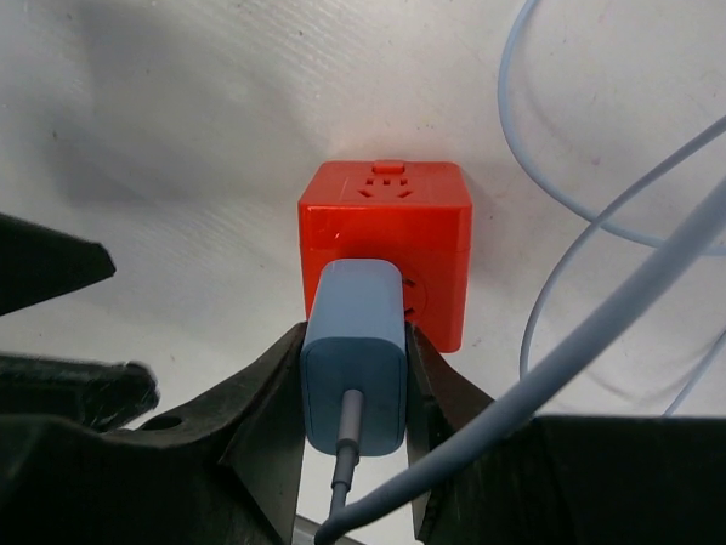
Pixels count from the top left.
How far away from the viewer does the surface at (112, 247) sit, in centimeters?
22 centimeters
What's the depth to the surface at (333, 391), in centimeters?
12 centimeters
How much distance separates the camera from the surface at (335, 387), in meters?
0.12 meters
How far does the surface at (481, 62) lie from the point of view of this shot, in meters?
0.17 meters
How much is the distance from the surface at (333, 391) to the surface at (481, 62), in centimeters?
13 centimeters
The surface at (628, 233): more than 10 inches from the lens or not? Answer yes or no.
no
